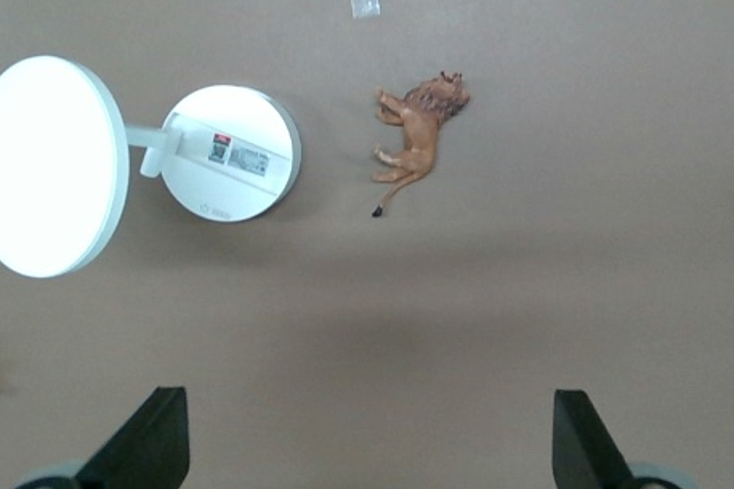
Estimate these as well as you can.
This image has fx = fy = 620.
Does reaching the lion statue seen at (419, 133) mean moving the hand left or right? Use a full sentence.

The lateral correction needed for the lion statue seen at (419, 133) is to the right.

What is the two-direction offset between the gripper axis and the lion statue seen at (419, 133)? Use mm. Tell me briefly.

Move 16 millimetres to the right and 59 millimetres up.

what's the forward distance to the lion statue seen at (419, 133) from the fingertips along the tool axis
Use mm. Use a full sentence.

The gripper's remaining advance to be level with the lion statue seen at (419, 133) is 382 millimetres.

